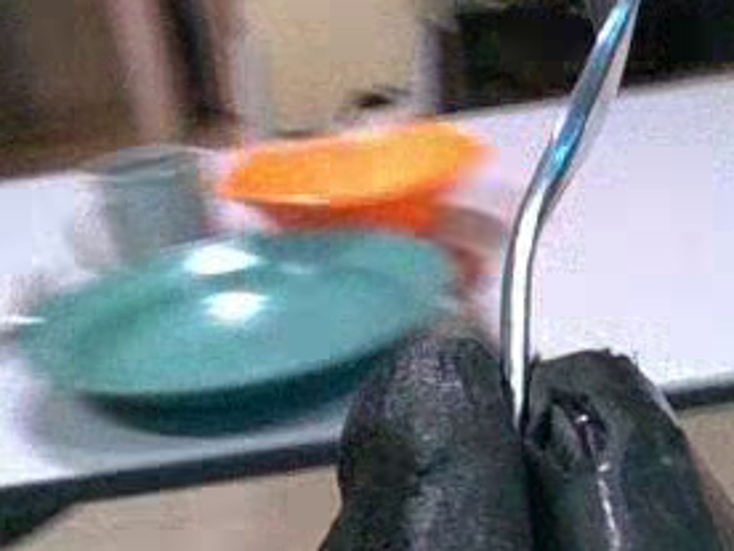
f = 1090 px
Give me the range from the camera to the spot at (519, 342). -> Its depth is about 4.0 inches.
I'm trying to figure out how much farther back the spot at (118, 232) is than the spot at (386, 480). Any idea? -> The gap is 24.1 inches.
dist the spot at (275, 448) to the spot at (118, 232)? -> I'd say 10.3 inches.
